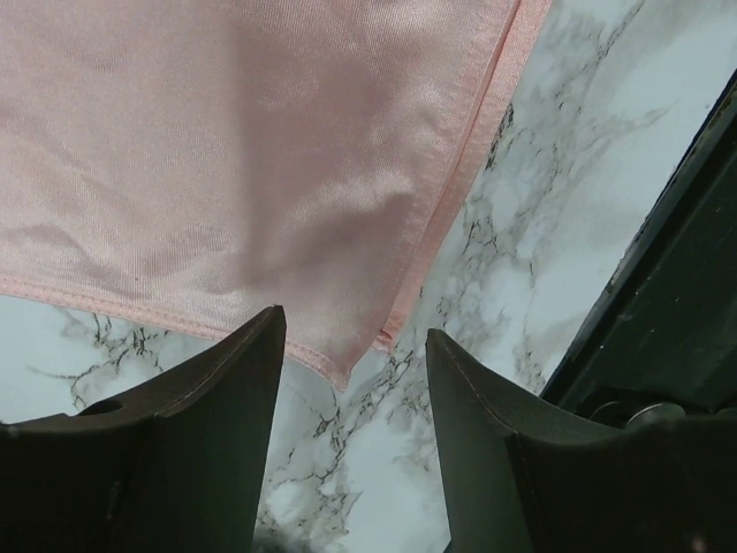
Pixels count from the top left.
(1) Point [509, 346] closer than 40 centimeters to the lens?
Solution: yes
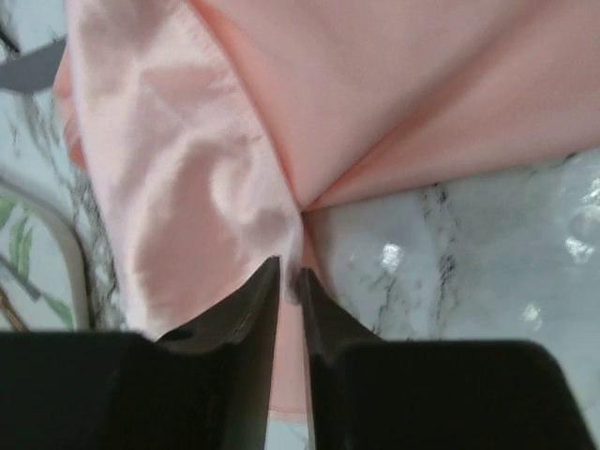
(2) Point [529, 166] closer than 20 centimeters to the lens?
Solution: yes
